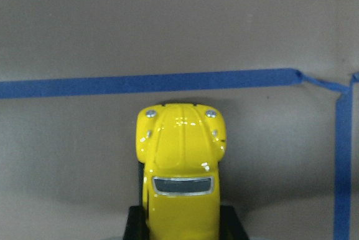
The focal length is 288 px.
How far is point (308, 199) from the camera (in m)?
0.18
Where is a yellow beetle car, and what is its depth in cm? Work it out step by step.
Pixel: (178, 171)
Endpoints: (142, 184), (219, 184)
Apparent size = 219 − 142 = 77 px
Real size ≈ 3.9 cm
Distance = focal length × real size ÷ apparent size = 288 × 3.9 ÷ 77 = 14.6 cm
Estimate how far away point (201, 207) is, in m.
0.14
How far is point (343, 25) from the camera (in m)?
0.17
